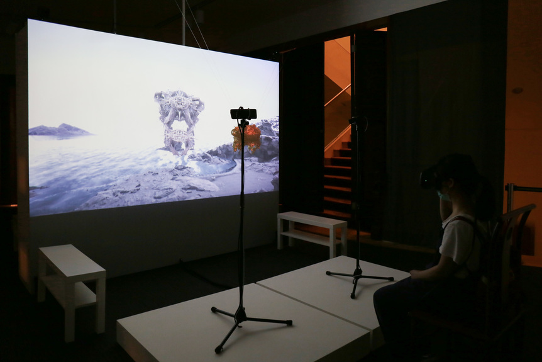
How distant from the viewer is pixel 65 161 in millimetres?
3082

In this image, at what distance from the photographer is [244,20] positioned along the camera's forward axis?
578cm

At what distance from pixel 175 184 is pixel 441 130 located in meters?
2.79

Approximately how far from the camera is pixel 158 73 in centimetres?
357

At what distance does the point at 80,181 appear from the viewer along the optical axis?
3182 mm

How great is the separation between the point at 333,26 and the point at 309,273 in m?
3.27

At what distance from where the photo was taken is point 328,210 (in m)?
6.16

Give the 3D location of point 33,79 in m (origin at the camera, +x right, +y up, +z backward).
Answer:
(-1.76, 0.75, -2.91)

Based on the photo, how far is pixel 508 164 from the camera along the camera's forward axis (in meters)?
3.69

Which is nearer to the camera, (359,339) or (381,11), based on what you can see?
(359,339)

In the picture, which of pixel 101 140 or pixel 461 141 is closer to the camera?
pixel 101 140

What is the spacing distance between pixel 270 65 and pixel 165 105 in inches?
59.2

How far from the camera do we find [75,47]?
10.1 feet

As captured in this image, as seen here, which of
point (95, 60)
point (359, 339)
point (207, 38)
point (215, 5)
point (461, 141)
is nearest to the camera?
point (359, 339)

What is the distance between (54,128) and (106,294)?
4.43 ft

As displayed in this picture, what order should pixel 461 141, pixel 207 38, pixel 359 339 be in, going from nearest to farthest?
pixel 359 339 → pixel 461 141 → pixel 207 38

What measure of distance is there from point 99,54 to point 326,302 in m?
2.63

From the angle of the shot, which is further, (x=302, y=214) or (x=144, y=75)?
(x=302, y=214)

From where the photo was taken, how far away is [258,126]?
4480mm

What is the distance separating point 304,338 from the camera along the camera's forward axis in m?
1.99

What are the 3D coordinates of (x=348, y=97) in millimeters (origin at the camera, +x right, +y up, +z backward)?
(1374, 1492, -7000)

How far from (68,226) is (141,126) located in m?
1.03

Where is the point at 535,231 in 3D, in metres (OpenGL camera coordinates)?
(2.45, -0.47, -3.63)
